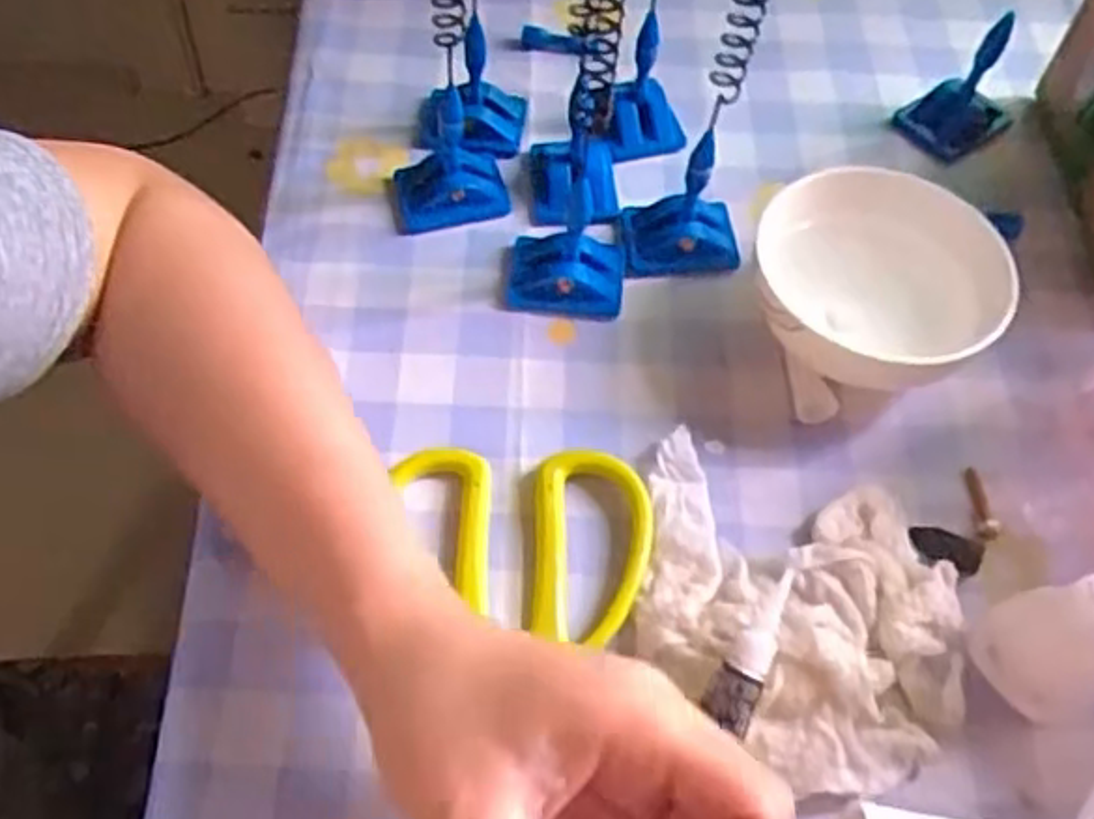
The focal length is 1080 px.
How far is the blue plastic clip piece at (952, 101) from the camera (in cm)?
46.8
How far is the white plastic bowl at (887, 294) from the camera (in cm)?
39.0
